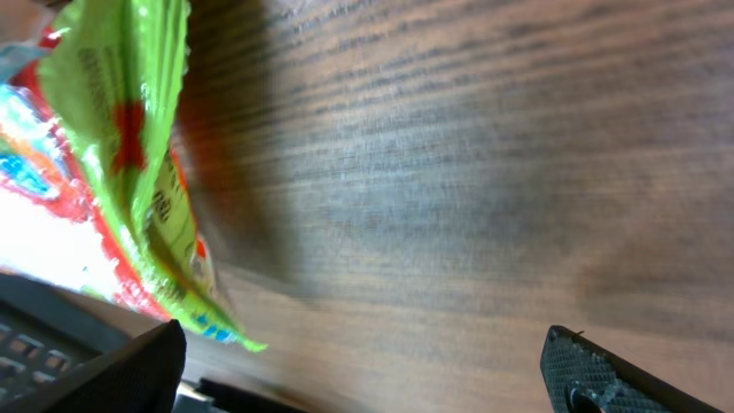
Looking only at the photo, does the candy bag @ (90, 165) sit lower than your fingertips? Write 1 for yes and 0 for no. 0
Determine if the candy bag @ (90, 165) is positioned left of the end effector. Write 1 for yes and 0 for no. 1
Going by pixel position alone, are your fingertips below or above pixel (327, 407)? above
